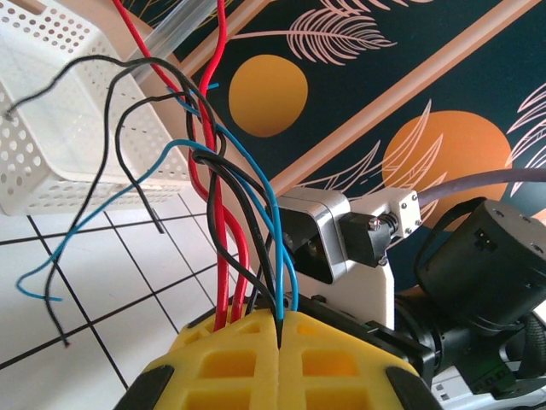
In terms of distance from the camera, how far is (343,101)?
0.690 metres

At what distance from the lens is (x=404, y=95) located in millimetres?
656

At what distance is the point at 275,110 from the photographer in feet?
2.395

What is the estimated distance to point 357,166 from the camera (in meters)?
0.690

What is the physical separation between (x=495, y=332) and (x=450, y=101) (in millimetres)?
562

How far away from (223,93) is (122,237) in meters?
0.449

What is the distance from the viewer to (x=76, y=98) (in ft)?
1.743

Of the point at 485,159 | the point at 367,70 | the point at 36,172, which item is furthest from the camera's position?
the point at 367,70

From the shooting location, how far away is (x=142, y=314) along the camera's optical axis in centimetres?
38.0

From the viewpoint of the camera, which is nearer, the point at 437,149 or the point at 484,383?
the point at 484,383

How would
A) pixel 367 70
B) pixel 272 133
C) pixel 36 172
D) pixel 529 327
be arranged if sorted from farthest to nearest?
pixel 272 133 → pixel 367 70 → pixel 36 172 → pixel 529 327

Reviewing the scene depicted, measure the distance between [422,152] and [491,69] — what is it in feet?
0.613

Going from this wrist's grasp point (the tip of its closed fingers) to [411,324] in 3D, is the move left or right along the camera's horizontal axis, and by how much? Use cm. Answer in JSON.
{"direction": "right", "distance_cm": 7.9}

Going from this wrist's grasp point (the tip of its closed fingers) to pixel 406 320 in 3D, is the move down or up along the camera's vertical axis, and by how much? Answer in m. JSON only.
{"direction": "down", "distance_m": 0.031}

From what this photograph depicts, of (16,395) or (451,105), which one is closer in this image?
(16,395)

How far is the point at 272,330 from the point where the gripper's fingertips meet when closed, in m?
0.016

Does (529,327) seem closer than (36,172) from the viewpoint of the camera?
Yes

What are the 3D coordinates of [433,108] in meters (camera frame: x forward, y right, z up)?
(0.644, 0.312, 0.188)

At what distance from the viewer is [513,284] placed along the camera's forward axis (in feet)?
0.566

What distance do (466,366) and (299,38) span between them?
0.667m

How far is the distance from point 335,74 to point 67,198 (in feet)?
1.813

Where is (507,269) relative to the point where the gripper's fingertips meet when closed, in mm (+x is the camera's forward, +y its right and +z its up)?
(78, 120, 2)

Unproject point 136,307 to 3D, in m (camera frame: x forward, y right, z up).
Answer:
(0.381, -0.152, -0.114)

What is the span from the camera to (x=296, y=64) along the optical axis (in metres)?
0.711

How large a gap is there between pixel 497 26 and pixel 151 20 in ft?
2.244

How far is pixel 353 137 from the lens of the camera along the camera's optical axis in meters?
0.689

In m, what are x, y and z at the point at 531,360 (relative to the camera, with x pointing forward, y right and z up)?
(0.217, 0.169, -0.099)
